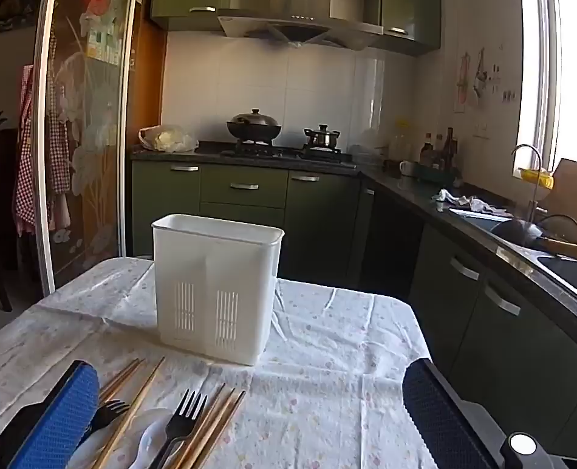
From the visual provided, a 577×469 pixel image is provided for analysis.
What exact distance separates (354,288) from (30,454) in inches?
79.23

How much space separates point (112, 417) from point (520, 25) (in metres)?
1.995

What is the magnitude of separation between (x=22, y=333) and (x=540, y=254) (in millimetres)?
1070

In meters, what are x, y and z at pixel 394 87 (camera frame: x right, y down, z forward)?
(0.773, -1.052, 2.463)

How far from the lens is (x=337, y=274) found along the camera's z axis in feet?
7.297

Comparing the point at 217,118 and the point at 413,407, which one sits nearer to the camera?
the point at 413,407

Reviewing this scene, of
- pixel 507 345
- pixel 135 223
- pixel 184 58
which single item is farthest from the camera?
pixel 184 58

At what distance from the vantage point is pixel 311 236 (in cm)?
214.1

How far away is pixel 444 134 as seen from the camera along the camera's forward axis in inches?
82.48

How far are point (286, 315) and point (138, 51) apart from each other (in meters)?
1.964

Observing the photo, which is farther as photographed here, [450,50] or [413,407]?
[450,50]

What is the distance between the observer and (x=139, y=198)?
200.9 centimetres

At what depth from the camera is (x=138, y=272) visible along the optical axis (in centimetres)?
65.4

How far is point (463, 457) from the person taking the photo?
0.226 ft

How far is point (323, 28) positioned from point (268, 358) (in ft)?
6.761

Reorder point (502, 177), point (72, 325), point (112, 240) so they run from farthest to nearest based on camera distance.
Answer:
point (112, 240)
point (502, 177)
point (72, 325)

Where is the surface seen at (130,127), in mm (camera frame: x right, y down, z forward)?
(-871, -616, 1915)

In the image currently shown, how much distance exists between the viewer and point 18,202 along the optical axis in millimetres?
1322

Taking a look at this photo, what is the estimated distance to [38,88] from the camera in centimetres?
97.9

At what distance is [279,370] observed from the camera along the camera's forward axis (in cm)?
42.6

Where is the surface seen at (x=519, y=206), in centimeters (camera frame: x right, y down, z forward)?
(100.5, -13.6, 139.8)

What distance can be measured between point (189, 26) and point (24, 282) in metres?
1.958

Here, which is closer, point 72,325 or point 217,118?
point 72,325
